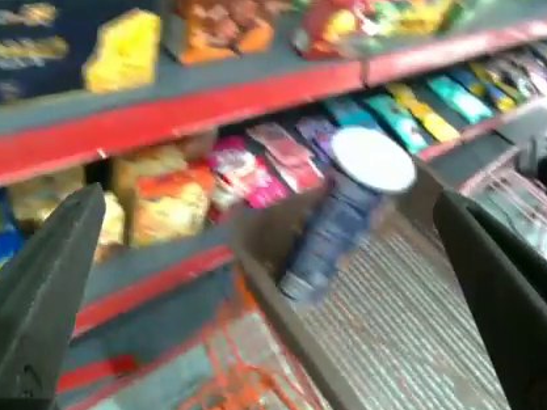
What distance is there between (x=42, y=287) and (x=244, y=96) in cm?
49.2

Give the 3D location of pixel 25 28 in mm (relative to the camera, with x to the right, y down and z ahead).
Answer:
(-202, -144, 333)

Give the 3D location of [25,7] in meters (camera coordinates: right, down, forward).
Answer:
(-0.194, -0.156, 0.321)

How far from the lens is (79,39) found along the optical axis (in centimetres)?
37.3

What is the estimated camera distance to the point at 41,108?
1.259ft

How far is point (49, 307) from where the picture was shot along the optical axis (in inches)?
3.04

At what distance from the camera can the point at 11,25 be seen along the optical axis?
32.4 cm

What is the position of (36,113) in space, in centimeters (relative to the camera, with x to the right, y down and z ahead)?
(-22.0, -8.5, 37.9)

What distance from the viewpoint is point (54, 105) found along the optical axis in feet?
1.29

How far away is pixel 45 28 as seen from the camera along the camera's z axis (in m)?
0.34

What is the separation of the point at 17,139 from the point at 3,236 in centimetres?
26.1

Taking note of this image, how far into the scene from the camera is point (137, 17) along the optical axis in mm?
397

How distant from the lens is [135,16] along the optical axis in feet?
1.30

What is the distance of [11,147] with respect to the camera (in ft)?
1.22
